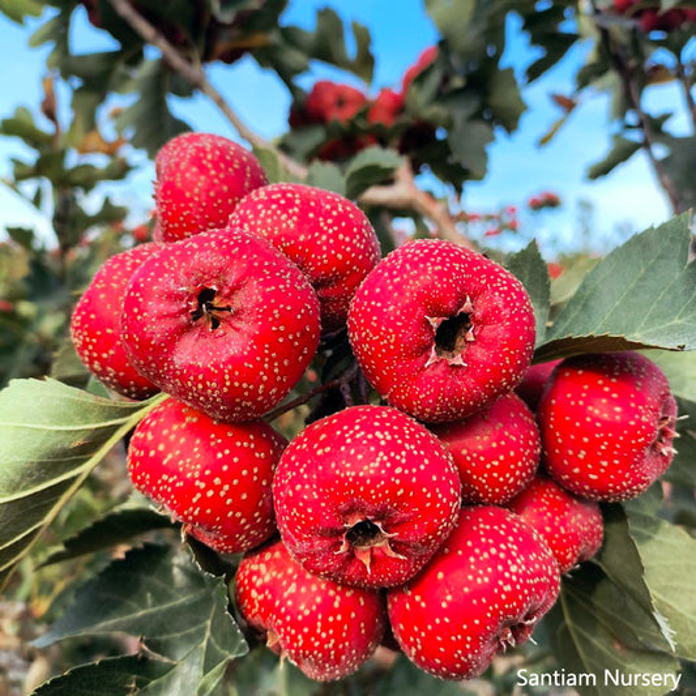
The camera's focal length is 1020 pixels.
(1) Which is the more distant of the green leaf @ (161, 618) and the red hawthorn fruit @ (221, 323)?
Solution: The green leaf
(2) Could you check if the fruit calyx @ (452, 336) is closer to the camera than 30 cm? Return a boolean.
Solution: True
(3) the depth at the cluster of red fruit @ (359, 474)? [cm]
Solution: ~12.6 cm
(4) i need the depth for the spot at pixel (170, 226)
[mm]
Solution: ~150 mm
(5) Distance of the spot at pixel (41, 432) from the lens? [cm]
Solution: ~13.7 cm
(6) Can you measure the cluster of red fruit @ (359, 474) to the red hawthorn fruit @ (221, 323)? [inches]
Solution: ~1.0 in
